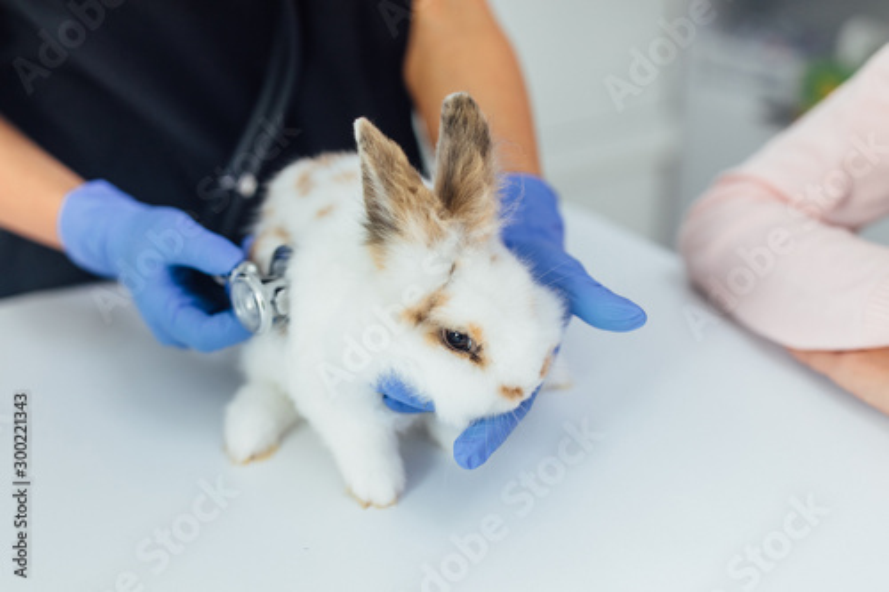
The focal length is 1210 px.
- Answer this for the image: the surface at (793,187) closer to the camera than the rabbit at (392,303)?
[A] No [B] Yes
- [A]
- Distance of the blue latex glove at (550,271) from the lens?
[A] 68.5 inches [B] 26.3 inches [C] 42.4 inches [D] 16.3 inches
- [B]
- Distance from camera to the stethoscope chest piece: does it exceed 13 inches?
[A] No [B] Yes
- [B]
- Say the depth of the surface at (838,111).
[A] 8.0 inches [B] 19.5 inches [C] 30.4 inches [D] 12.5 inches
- [C]
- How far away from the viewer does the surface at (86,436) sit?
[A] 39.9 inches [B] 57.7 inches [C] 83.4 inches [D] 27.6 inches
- [D]
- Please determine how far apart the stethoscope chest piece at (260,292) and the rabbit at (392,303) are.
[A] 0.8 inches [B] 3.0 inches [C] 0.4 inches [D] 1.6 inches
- [B]
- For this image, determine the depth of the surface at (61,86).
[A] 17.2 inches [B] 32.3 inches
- [B]
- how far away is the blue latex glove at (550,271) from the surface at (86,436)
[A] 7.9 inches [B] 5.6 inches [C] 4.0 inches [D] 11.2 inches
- [D]
